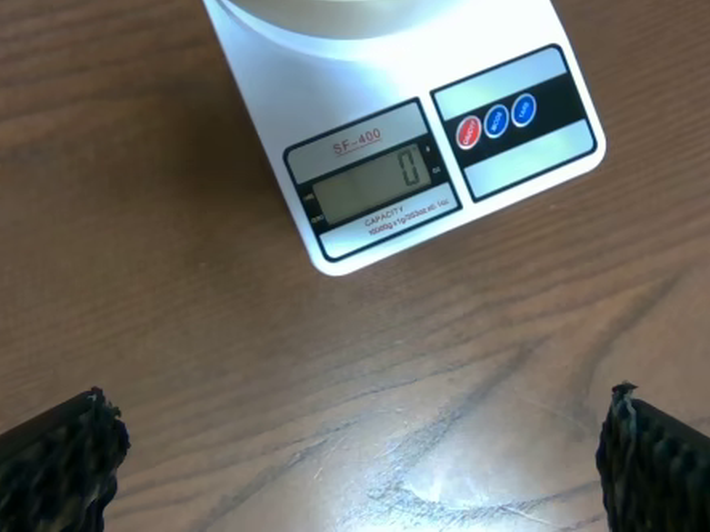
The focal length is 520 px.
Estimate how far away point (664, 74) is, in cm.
26.6
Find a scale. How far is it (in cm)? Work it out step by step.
Location: (427, 122)
Endpoints: (258, 131), (554, 8)
Apparent size = √((554 - 258)² + (131 - 8)²) = 321 px
Actual size ≈ 15.0 cm
Depth = focal length · actual size / apparent size = 520 · 15.0 / 321 = 24.3 cm
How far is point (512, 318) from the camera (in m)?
0.250
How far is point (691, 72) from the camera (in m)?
0.267
